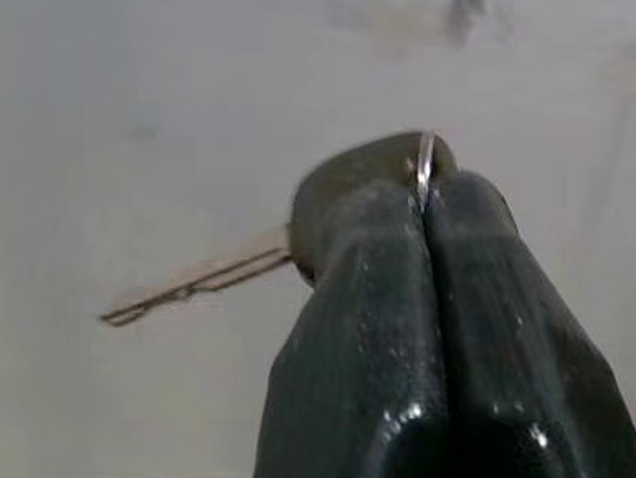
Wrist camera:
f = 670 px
What is the distance between the camera and pixel <417, 30> (millimetres)? Use a full sentence.
Answer: In camera coordinates, pixel <417, 30> has a depth of 589 mm.
Depth reading at pixel <489, 333> (millimetres)? Use a full sentence.
Answer: Pixel <489, 333> has a depth from the camera of 62 mm.
From the camera, how far is pixel <595, 361> (millimetres)? Use a full sentence.
Answer: Measured from the camera, pixel <595, 361> is 63 mm away.
How much distance lies between pixel <547, 30> and pixel <438, 348>, point to point (millimetres)? Use a full sentence.
Answer: The estimated distance from pixel <438, 348> to pixel <547, 30> is 583 mm.
